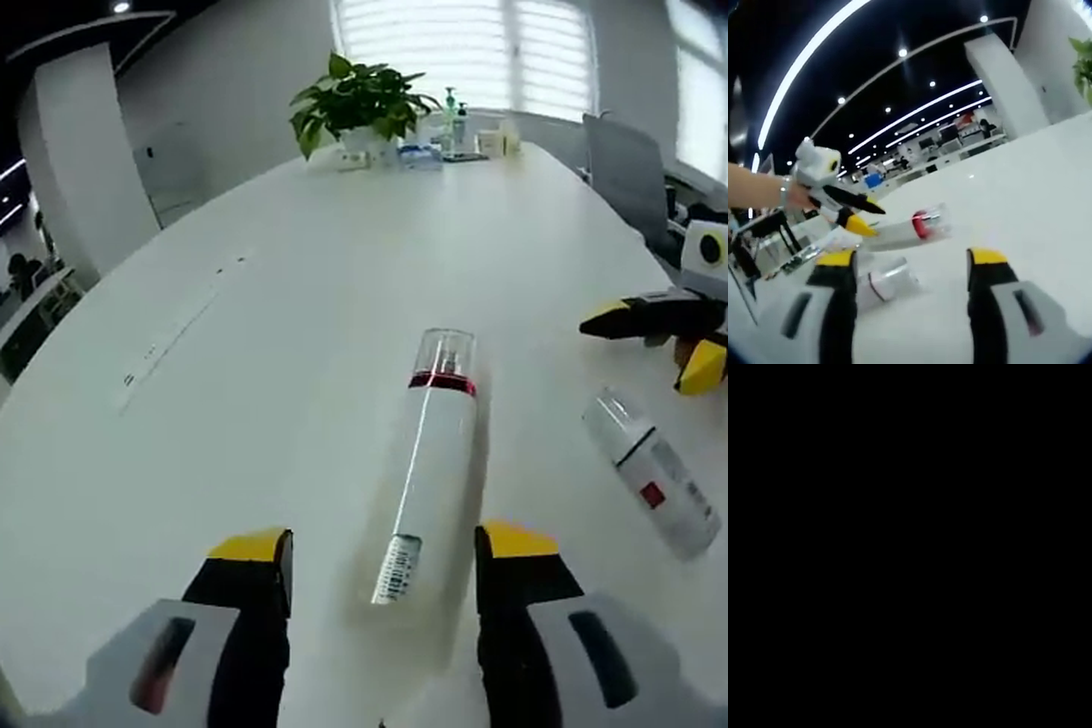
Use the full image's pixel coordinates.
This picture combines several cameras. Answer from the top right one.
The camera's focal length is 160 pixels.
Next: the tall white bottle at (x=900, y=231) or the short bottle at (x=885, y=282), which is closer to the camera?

The short bottle.

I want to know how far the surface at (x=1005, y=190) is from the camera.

About 251 millimetres.

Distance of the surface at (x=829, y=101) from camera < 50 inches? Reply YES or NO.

NO.

